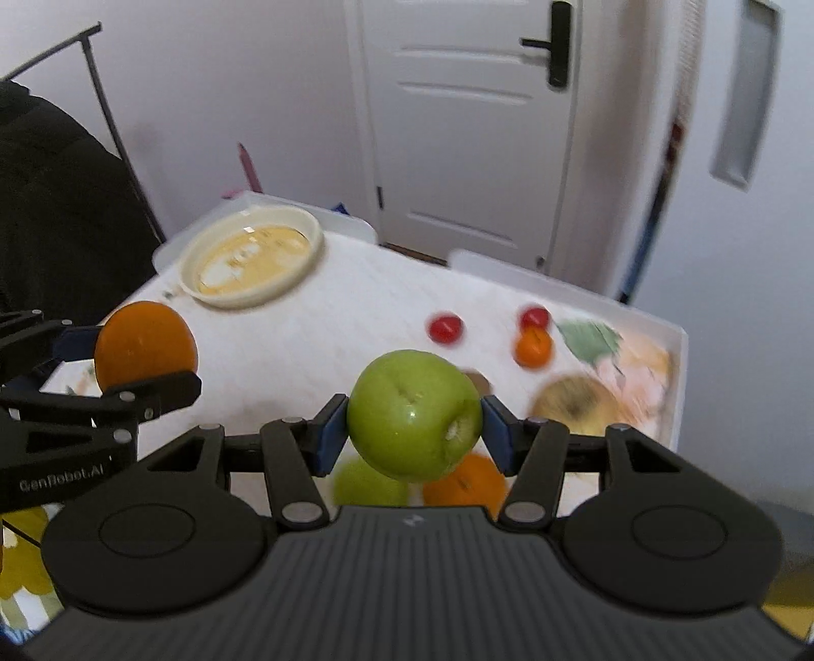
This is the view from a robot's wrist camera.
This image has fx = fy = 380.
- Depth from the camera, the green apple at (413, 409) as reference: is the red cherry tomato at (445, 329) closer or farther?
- Farther
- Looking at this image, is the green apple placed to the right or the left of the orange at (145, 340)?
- Right
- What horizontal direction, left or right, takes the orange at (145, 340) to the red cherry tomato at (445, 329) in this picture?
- Right
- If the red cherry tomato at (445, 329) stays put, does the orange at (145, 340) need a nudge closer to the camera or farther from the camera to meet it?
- Farther
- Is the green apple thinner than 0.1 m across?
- Yes
